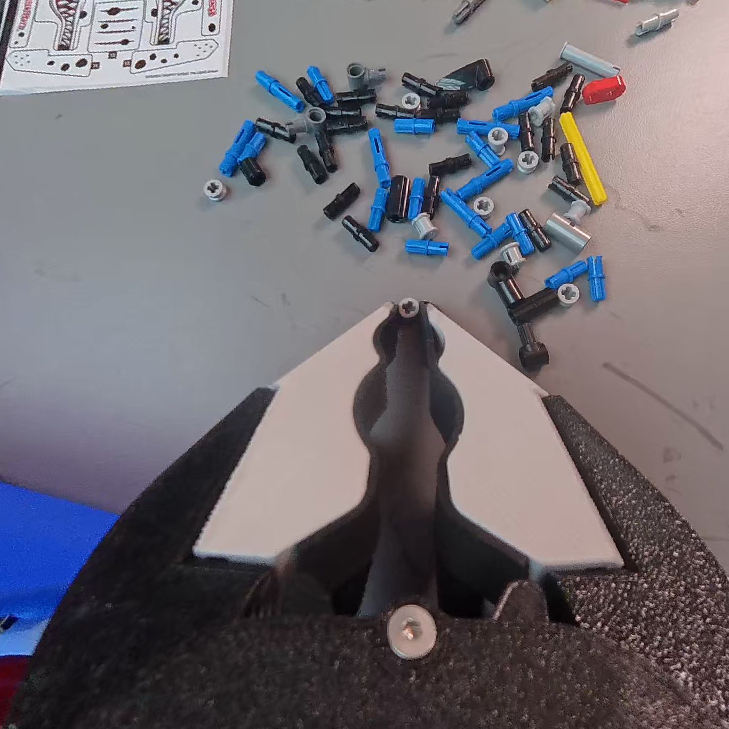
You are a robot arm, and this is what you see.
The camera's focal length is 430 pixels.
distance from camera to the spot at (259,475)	79 millimeters.
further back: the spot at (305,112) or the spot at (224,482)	The spot at (305,112).
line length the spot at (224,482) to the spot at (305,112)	147 millimeters.
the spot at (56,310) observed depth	177 millimeters.
